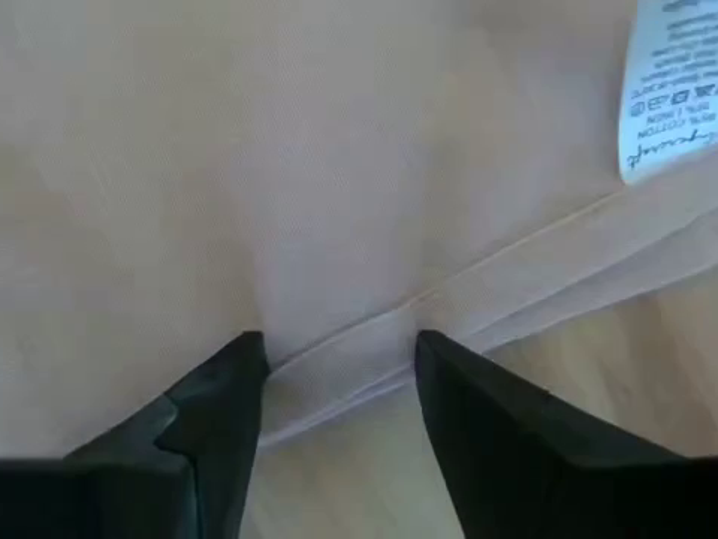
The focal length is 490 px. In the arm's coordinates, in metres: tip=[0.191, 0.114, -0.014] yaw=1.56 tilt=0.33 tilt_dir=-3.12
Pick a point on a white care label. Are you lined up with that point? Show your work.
White care label: pixel (702, 39)
Going straight down, the gripper lands at: (346, 350)
Offset right in the picture ≈ 0.072 m
Offset up in the picture ≈ 0.067 m
Picture right, in the arm's axes = (cos(yaw), sin(yaw)) = (cos(1.56), sin(1.56)) = (0.011, 1.000)
Picture up, in the arm's axes = (-sin(yaw), cos(yaw)) = (-1.000, 0.011)
Move = offset right * picture right + offset up * picture up = 0.072 * (0.011, 1.000) + 0.067 * (-1.000, 0.011) = (-0.066, 0.073) m
New position = tip + move = (0.191, 0.114) + (-0.066, 0.073) = (0.125, 0.187) m
Length of the move = sqrt((-0.066)^2 + 0.073^2) = 0.098 m
Lined up (within 0.02 m)? 0.098 >= 0.02, so no
